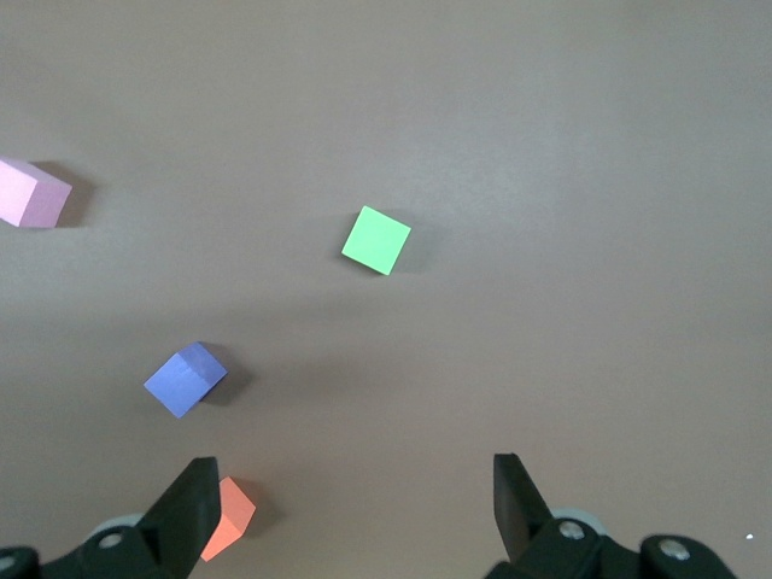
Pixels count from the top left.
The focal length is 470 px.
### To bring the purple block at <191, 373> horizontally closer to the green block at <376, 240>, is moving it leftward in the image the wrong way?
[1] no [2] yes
[2]

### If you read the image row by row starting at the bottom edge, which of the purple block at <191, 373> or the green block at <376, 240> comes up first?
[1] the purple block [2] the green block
[1]

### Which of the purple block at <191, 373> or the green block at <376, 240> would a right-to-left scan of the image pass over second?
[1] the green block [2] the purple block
[2]

